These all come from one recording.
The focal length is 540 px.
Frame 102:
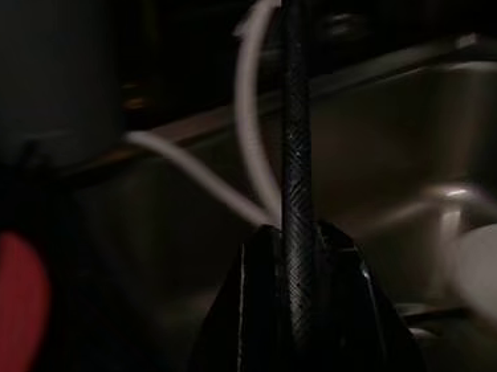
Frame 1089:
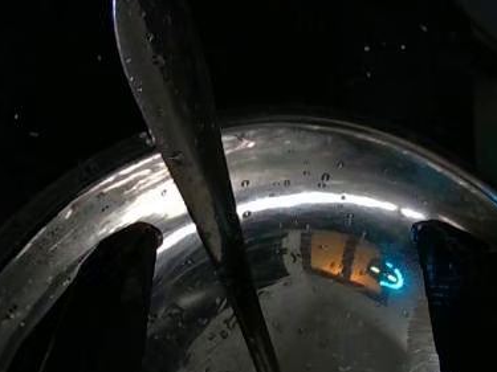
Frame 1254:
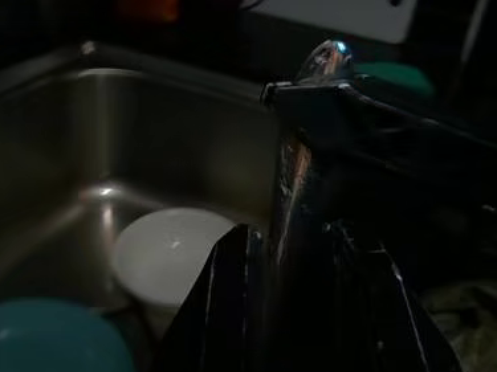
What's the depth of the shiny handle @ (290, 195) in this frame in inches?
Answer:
around 4 inches
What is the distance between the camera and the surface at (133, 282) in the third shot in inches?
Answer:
around 21 inches
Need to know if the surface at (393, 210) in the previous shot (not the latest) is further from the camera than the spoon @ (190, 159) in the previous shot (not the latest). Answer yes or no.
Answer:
yes
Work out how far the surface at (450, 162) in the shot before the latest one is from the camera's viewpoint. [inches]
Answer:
around 6 inches
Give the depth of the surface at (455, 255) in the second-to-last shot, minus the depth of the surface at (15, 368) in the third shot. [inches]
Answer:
-12 inches
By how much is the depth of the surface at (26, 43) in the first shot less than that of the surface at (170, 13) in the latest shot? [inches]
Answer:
13 inches
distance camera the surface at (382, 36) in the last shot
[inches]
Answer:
around 28 inches
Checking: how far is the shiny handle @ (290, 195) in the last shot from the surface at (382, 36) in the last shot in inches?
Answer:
around 26 inches
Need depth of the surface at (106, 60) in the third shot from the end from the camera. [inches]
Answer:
around 16 inches
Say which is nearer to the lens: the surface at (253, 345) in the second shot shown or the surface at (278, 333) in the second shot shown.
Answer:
the surface at (253, 345) in the second shot shown
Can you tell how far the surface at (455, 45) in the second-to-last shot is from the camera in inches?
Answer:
around 13 inches
